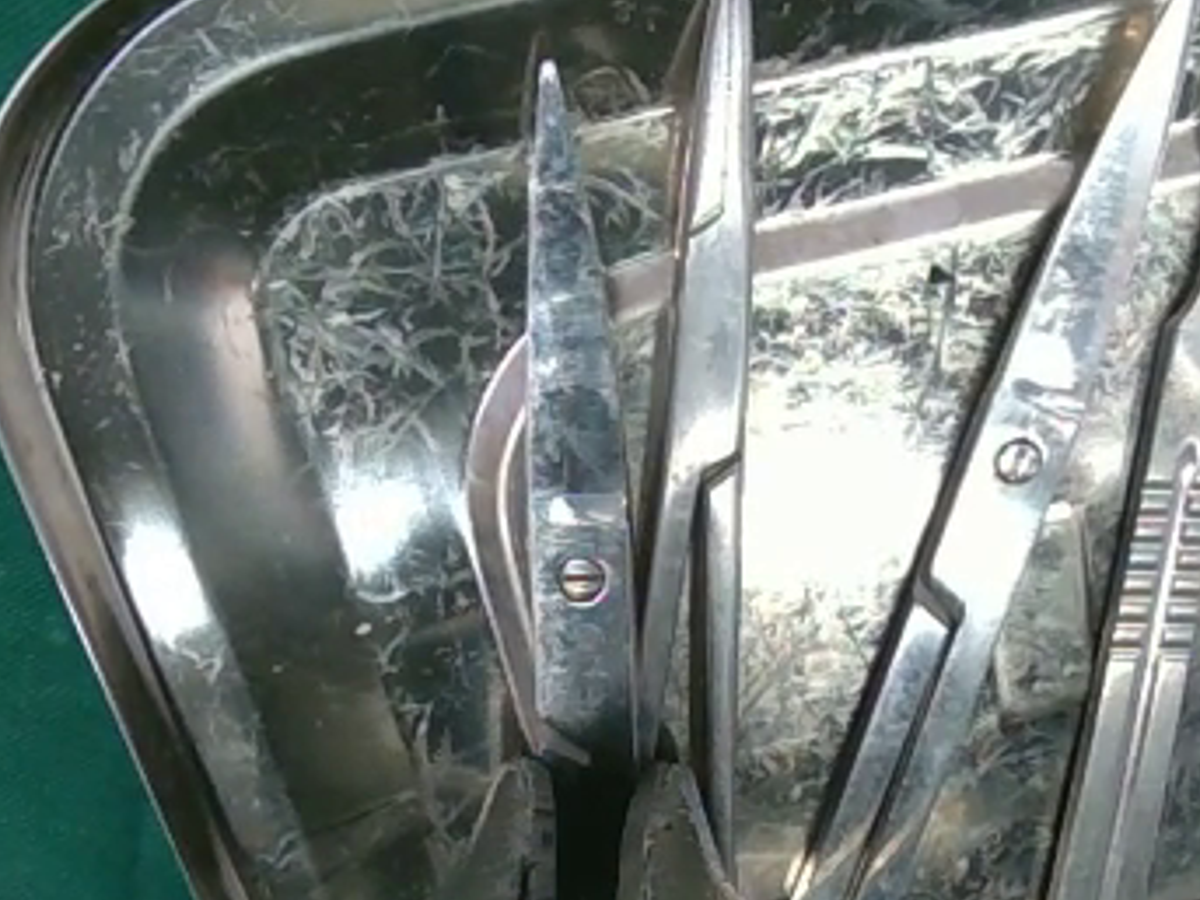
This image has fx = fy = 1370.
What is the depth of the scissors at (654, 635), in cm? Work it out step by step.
True span: about 2.1 cm
Opposite edges: (532, 633), (735, 637)
Apparent span = sqrt((735 - 532)^2 + (637 - 633)^2) = 203 px
Distance from the camera = focal length * true span / apparent span = 1370 * 2.1 / 203 = 14.2 cm
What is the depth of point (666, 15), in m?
0.12
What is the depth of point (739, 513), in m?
0.14
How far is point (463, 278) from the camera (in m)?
0.13
